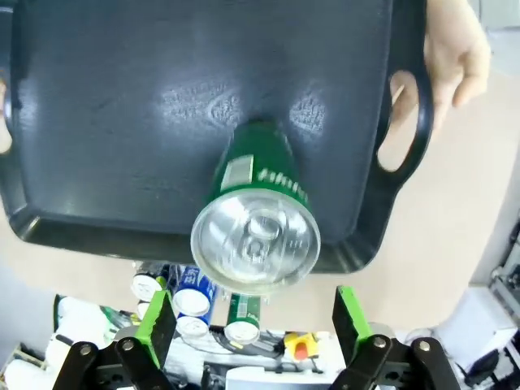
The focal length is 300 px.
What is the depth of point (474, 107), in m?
0.39
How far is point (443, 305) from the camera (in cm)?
57.7
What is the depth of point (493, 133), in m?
0.41
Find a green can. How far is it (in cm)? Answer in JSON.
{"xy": [242, 328], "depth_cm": 40.7}
